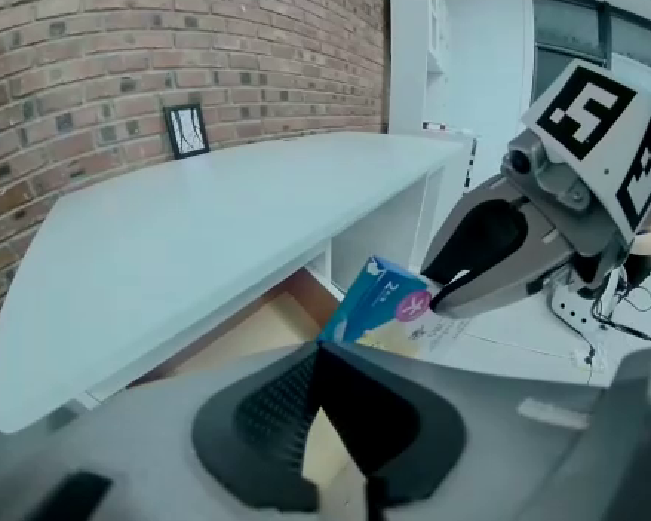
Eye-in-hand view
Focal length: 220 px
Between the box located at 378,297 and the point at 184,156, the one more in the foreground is the box located at 378,297.
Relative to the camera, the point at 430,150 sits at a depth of 0.585 meters.
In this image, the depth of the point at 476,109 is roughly 1.759 meters.
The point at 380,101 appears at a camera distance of 1.315 meters.
